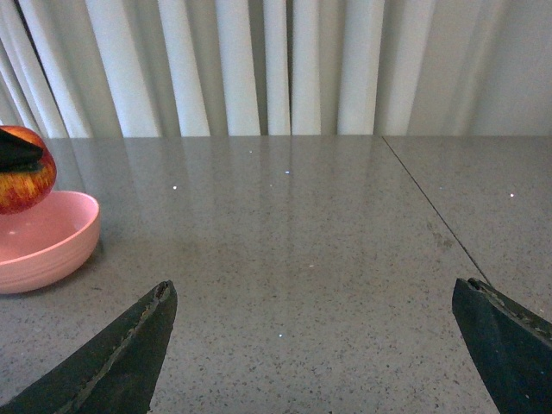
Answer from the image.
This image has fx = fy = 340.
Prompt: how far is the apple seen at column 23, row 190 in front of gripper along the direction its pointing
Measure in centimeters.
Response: approximately 12.9cm

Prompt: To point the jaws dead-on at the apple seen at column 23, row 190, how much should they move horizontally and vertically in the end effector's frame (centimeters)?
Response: left by 17.9cm; down by 3.3cm

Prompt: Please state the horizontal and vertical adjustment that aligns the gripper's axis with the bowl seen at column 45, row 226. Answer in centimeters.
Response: left by 26.4cm; down by 13.3cm

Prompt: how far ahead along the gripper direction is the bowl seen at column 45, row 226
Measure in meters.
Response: approximately 0.241m

